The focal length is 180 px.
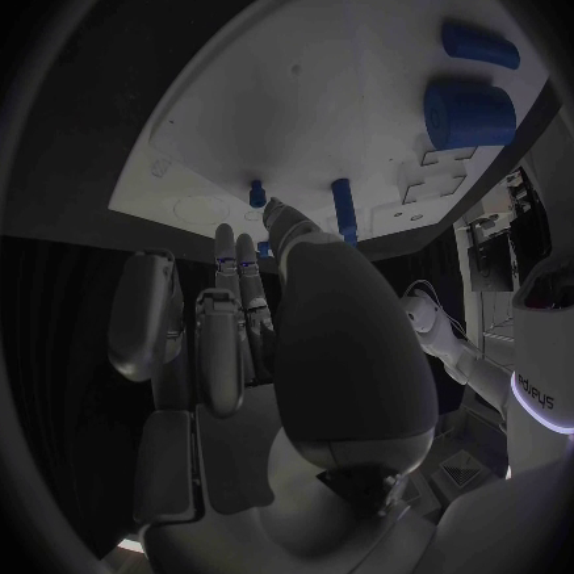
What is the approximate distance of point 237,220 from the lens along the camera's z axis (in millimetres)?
207

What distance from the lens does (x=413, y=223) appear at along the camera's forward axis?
0.926 ft

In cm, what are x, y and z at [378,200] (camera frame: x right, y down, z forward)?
(11.8, -8.8, 19.7)

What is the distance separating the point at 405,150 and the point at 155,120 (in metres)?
0.18

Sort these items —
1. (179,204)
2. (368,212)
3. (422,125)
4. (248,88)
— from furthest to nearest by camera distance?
1. (368,212)
2. (179,204)
3. (422,125)
4. (248,88)

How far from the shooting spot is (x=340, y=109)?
0.07 m

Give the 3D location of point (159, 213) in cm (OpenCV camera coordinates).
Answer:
(-13.6, -6.2, 15.2)

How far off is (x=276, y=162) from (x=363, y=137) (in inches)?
2.34

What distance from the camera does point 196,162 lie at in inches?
3.56

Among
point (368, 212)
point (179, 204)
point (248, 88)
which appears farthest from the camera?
point (368, 212)

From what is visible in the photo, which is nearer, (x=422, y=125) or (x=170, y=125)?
(x=170, y=125)

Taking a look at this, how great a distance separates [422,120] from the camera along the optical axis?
81 millimetres

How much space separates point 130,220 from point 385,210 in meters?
0.32

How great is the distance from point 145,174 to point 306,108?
124 millimetres

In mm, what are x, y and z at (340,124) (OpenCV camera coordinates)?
(31, -75, 82)

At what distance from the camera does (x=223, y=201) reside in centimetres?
16.2

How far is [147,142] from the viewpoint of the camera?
0.253 feet

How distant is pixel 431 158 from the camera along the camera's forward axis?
0.10 meters

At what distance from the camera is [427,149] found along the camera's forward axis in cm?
9.5

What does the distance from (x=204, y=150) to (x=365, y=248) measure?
0.46m

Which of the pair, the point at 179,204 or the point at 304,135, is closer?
the point at 304,135

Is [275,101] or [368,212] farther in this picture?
[368,212]

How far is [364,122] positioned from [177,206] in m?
0.17
